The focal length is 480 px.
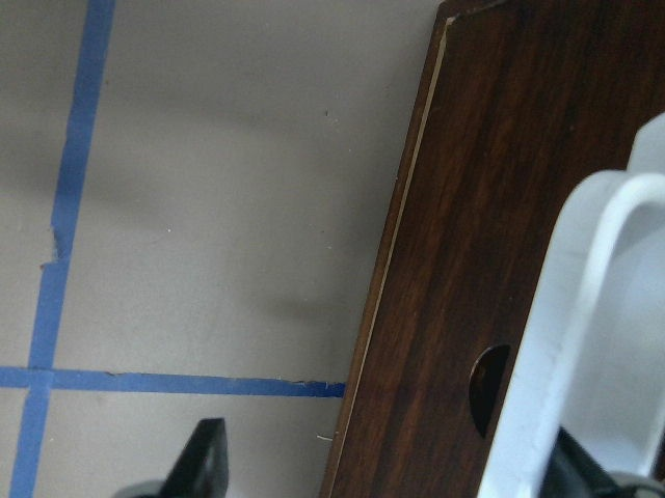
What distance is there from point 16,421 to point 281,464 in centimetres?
13.9

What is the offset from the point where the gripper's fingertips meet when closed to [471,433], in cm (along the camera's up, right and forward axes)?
(-1.7, 4.4, 3.7)

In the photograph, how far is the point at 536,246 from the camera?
18.2cm

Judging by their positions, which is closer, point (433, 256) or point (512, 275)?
point (512, 275)

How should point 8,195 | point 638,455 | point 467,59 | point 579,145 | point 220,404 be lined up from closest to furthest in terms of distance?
point 638,455 < point 579,145 < point 8,195 < point 467,59 < point 220,404

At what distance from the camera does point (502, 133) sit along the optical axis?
0.206 metres

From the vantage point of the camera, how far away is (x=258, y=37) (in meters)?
0.228

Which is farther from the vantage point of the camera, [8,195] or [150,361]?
[150,361]

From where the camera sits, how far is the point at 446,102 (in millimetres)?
245

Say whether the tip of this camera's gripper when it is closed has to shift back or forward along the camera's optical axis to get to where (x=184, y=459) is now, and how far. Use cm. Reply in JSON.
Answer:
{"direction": "back", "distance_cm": 4.0}

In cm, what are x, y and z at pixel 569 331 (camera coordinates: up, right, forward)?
(-2.0, 5.5, 11.5)

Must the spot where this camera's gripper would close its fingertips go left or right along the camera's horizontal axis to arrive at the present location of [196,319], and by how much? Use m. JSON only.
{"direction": "left", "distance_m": 0.083}

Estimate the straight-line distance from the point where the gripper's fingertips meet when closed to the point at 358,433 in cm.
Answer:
11.9

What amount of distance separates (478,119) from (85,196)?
0.589 feet

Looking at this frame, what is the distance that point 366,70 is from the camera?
253mm

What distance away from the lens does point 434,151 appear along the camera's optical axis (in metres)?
0.246

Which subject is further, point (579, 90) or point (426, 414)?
point (426, 414)

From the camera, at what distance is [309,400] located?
28.2cm

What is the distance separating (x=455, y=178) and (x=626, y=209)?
118 mm

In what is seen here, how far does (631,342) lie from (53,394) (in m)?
0.237

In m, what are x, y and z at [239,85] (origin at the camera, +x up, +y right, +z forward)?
(0.077, -0.047, 0.229)

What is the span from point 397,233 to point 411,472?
120mm

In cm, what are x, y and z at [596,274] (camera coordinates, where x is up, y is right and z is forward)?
(-0.7, 6.1, 11.3)

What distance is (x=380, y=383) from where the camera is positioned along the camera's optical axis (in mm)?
258

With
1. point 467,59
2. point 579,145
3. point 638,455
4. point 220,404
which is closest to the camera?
point 638,455

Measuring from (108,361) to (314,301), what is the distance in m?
0.107

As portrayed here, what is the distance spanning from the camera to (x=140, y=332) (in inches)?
9.21
